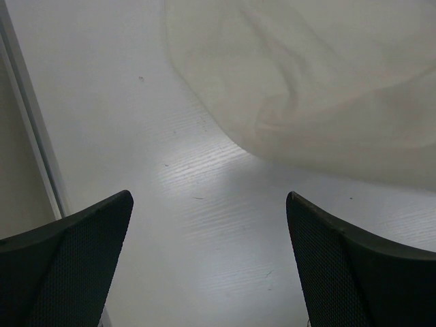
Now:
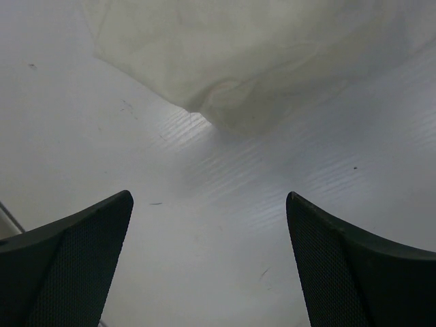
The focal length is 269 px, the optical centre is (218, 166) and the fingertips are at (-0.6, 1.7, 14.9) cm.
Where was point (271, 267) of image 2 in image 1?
[277, 269]
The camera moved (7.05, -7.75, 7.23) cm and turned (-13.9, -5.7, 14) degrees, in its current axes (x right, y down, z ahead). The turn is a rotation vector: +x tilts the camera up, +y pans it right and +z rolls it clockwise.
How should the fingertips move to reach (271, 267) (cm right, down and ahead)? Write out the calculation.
Same point in image 1: (277, 269)
Lens distortion: small
Without the rotation = (277, 269) rotated by (13.9, 5.7, -14) degrees = (317, 182)
Shift in y = 182 - 267 = -85 px
Pixels from centre = 182 - 166 = 16 px
Depth = (focal length * move down - pixels from centre * move ahead) / shift = (269 * (-7.75) - 16 * 7.23) / (-85) = (-2084.75 - 115.68) / (-85) = -2200.43 / (-85) = 25.9 cm
Right of the camera = (x - centre x) * depth / focal length = (271 - 218) * 25.9 / 269 = 5.1 cm
Down from the camera = (y - centre y) * depth / focal length = (267 - 166) * 25.9 / 269 = 9.7 cm
Offset = (right, down, depth) - fingertips = (5.1, 9.7, 25.9) - (-0.6, 1.7, 14.9) = (5.7, 8.0, 11.0) cm
Between the fingers? no
